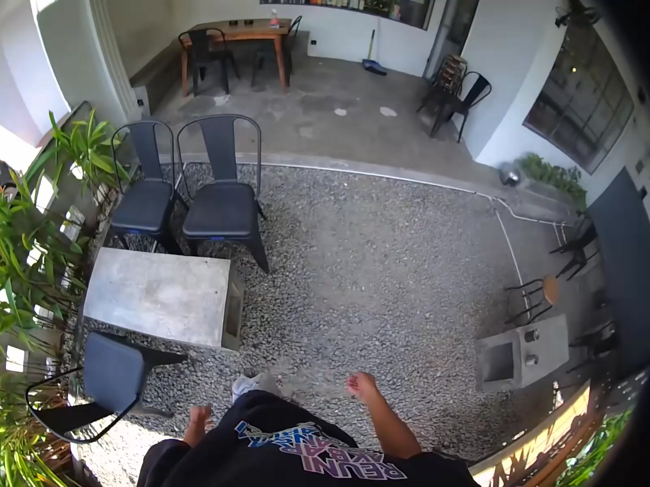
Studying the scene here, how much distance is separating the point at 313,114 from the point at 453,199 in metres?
1.461

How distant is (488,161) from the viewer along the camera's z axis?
200.0 cm

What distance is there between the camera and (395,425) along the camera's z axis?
431 mm

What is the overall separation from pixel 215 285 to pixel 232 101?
192.5cm

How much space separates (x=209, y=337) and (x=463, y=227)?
2.024 m

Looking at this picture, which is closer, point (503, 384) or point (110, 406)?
point (110, 406)

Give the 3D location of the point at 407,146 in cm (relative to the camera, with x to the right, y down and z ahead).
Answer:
(73.8, -83.0, 198.3)

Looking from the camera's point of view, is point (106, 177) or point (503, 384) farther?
point (503, 384)

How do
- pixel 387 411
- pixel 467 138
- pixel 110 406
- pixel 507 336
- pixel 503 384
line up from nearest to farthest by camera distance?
pixel 387 411
pixel 110 406
pixel 507 336
pixel 503 384
pixel 467 138

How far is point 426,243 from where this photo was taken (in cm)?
177.8

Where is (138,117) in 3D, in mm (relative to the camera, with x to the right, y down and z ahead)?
(-1745, -1228, 1664)

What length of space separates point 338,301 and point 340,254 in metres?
0.323

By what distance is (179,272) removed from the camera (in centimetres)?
96.7

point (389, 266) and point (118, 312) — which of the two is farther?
point (389, 266)

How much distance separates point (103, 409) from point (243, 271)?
1196mm

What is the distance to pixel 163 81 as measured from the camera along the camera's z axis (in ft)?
6.196

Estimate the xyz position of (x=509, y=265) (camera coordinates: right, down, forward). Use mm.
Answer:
(1774, 221, 1893)

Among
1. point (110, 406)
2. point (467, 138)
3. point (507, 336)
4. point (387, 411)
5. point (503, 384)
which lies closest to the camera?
point (387, 411)

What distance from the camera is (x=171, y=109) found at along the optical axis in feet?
6.198

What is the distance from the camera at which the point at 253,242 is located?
4.246 feet

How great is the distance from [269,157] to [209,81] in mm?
1217

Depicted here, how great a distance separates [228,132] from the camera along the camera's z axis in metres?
1.120

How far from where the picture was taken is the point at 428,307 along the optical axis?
5.125 ft
